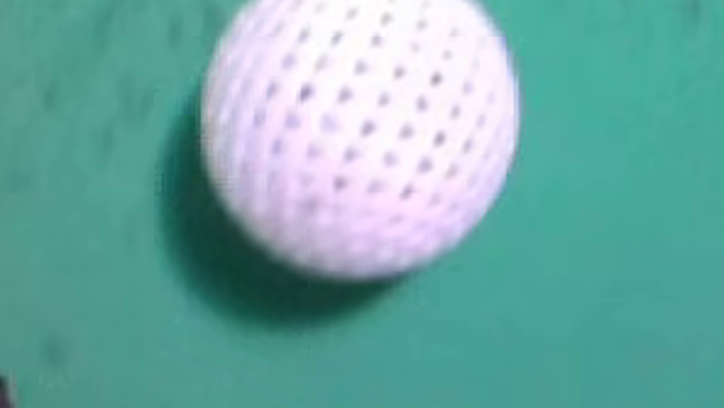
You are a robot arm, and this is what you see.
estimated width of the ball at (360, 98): 1.6 inches.
